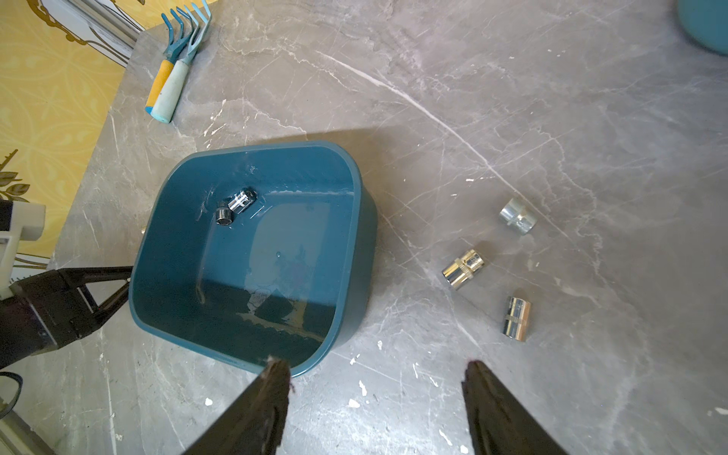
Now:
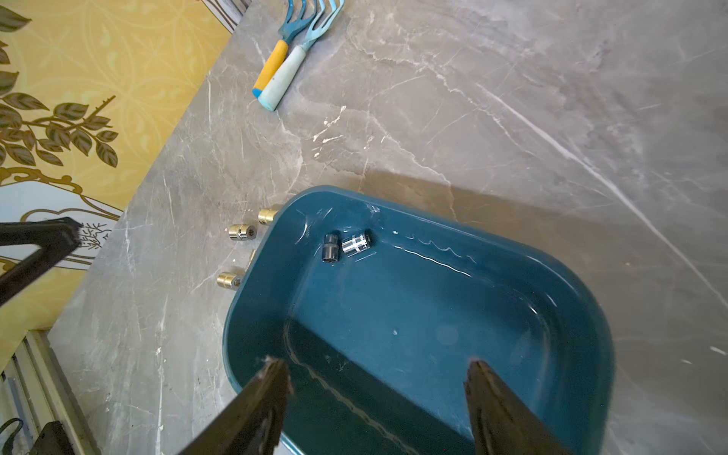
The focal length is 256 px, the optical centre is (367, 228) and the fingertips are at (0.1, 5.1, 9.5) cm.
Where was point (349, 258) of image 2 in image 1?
[240, 215]
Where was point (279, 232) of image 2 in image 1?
[168, 205]
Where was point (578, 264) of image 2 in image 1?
[389, 156]
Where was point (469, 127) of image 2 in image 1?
[314, 85]
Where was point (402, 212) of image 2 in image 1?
[257, 149]
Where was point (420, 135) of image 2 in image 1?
[282, 103]
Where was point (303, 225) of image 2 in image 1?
[200, 203]
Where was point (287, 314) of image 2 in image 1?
[197, 277]
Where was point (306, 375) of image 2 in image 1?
[225, 315]
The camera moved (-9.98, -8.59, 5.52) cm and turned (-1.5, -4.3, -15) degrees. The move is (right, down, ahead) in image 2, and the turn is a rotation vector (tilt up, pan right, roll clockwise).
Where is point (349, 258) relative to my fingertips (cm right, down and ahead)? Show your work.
Same point in image 1: (240, 215)
Lens distortion: small
Without the rotation = (240, 215) rotated by (1.5, 4.3, 15) degrees = (271, 180)
Disparity in x = 271 − 349 = -78 px
Pixels from centre = 271 − 367 = -96 px
Depth = (focal length × move right − pixels from centre × move ahead) / disparity = (256 × (-9.98) − (-96) × 5.52) / (-78) = (-2554.88 − (-529.92)) / (-78) = -2024.96 / (-78) = 26.0 cm
Right of the camera ≈ -1.8 cm
Down from the camera ≈ 2.8 cm
From the fingertips = (right, down, depth) − fingertips = (-1.8, 2.8, 26.0) − (0.1, 5.1, 9.5) = (-1.9, -2.3, 16.5) cm
Between the fingers? no
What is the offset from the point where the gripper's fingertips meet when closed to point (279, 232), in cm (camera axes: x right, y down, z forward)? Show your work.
Same point in image 1: (168, 205)
Lens distortion: small
Without the rotation = (168, 205) rotated by (1.5, 4.3, 15) degrees = (209, 154)
Disparity in y = 154 − 232 = -78 px
Pixels from centre = 154 − 228 = -74 px
Depth = (focal length × move down − pixels from centre × move ahead) / disparity = (256 × (-8.59) − (-74) × 5.52) / (-78) = (-2199.04 − (-408.48)) / (-78) = -1790.56 / (-78) = 23.0 cm
Right of the camera = (x − centre x) × depth / focal length = (279 − 367) × 23.0 / 256 = -7.9 cm
Down from the camera = (y − centre y) × depth / focal length = (232 − 228) × 23.0 / 256 = 0.4 cm
From the fingertips = (right, down, depth) − fingertips = (-7.9, 0.4, 23.0) − (0.1, 5.1, 9.5) = (-8.0, -4.7, 13.5) cm
Between the fingers? no
